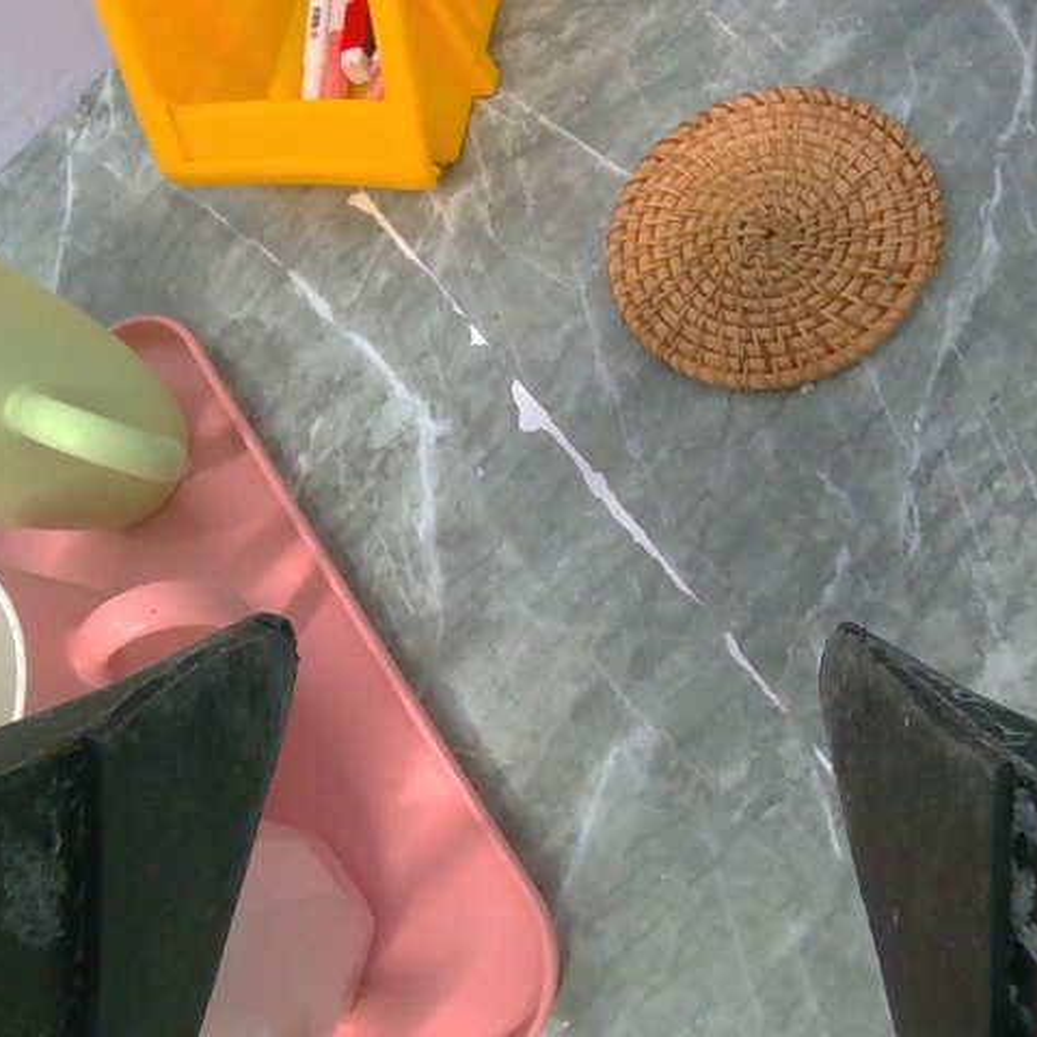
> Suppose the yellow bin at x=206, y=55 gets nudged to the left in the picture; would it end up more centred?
no
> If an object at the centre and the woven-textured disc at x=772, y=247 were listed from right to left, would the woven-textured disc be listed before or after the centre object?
before
